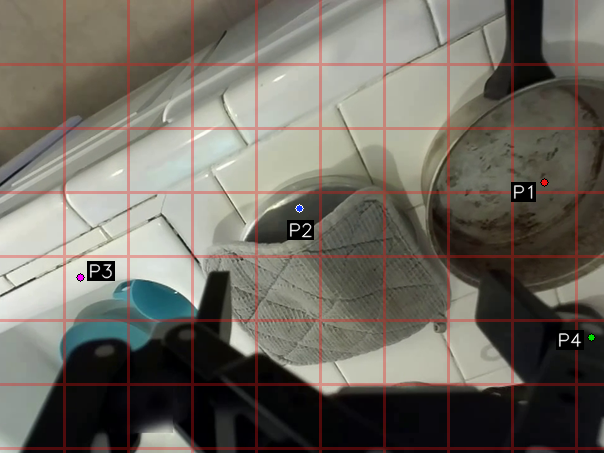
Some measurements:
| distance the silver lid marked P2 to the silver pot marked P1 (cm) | 20 |
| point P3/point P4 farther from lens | point P3 |
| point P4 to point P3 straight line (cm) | 39 |
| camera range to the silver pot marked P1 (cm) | 38 |
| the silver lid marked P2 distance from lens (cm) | 35 |
